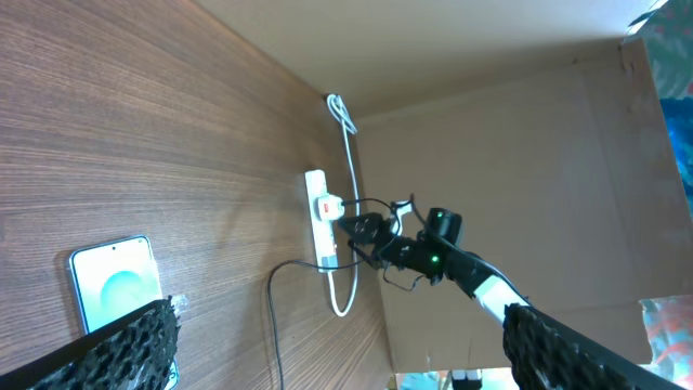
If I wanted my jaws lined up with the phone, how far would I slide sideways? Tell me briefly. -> 19.6 cm to the left.
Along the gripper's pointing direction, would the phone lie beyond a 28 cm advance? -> no
